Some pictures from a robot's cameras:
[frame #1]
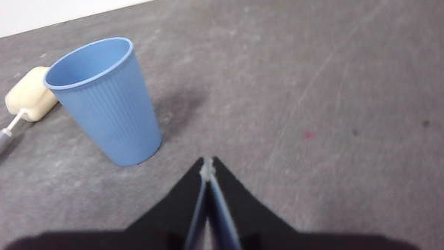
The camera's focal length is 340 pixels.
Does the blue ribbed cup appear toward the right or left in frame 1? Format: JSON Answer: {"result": "left"}
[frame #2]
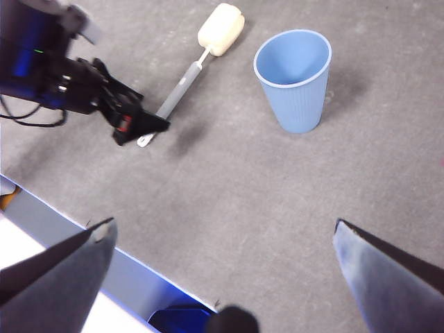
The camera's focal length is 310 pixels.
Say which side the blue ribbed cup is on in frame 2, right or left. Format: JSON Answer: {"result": "right"}
